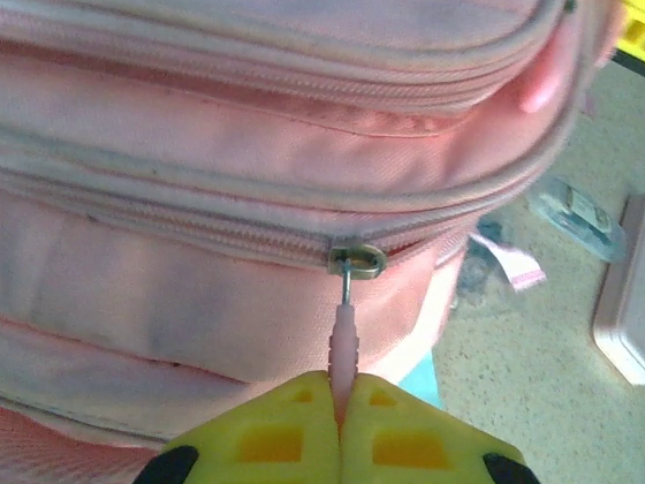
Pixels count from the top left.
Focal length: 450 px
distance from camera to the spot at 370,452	64 millimetres.
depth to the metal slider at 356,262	112 millimetres.
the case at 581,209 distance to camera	412 millimetres.
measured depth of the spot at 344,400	79 millimetres.
